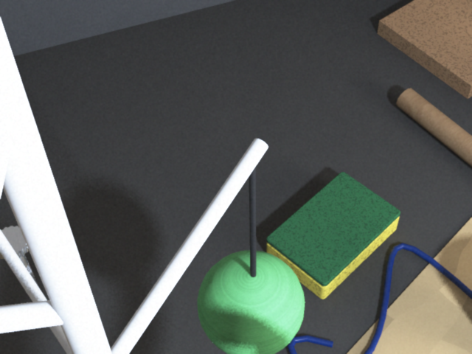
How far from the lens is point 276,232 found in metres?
0.727

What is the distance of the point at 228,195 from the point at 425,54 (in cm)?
59.4

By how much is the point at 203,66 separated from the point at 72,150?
0.622 ft

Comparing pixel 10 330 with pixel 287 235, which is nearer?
pixel 10 330

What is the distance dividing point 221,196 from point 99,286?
401 millimetres

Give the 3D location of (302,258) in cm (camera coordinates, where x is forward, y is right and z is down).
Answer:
(70.9, 6.1, 7.5)

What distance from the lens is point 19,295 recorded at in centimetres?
72.4

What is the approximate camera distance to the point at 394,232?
29.89 inches

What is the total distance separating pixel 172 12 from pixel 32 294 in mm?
645

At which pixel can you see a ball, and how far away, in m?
(251,304), 0.447 m

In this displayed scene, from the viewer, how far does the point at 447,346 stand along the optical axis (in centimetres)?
68.0

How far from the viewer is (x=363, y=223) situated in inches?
28.81

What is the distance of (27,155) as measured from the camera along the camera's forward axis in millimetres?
208

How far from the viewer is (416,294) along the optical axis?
0.714 metres

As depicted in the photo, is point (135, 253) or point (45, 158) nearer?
point (45, 158)

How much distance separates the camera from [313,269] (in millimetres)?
701

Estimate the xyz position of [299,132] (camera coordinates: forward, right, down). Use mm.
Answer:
(844, 70, -49)

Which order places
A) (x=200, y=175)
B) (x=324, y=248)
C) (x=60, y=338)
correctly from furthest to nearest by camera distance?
1. (x=200, y=175)
2. (x=324, y=248)
3. (x=60, y=338)
